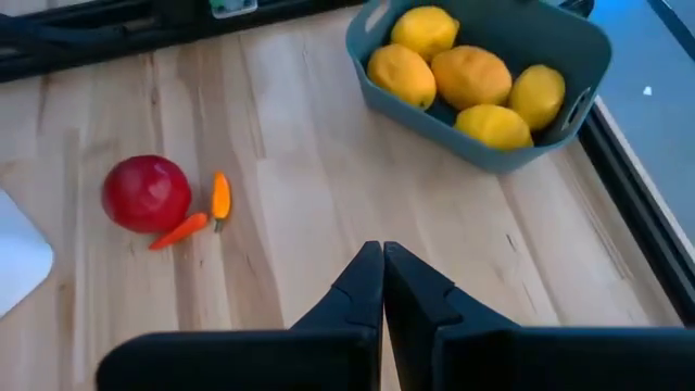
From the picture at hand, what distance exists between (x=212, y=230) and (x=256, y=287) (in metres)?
0.069

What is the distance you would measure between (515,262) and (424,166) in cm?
11.9

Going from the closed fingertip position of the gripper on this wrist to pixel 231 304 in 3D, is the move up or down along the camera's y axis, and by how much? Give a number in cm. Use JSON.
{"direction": "down", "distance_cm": 7.5}

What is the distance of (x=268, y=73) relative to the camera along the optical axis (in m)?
0.389

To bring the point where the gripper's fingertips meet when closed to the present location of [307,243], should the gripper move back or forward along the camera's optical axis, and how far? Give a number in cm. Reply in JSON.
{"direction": "forward", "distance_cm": 20.9}

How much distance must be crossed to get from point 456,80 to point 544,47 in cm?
9.7

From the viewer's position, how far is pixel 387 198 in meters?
0.331

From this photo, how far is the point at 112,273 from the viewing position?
1.024ft

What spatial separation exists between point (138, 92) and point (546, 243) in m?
0.445

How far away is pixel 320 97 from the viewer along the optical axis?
37.5cm

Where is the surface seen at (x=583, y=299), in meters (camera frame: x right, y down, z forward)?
(0.194, 0.088, 0.294)

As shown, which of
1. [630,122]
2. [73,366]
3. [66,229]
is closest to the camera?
[73,366]

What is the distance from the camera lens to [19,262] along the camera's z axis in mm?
290

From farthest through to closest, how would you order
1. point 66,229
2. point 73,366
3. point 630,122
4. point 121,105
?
point 630,122 → point 121,105 → point 66,229 → point 73,366

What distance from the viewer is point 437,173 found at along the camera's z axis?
0.339 metres

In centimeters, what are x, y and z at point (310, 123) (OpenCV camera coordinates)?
(-4.6, -7.5, 36.3)

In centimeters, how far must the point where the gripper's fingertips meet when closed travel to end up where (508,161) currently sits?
22.7

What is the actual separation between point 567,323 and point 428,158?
185 millimetres

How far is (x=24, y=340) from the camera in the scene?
0.959ft

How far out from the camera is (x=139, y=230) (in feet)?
0.979

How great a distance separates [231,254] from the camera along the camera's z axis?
316 mm

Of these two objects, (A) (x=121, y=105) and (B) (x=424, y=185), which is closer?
(B) (x=424, y=185)

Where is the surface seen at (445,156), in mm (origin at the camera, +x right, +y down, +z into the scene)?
(90, -38, 345)

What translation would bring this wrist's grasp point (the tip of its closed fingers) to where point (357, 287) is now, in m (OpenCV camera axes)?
(-0.010, 0.001, -0.036)

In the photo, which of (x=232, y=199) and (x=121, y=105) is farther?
(x=121, y=105)

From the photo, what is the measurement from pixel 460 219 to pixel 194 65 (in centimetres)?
33.4

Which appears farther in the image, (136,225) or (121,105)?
(121,105)
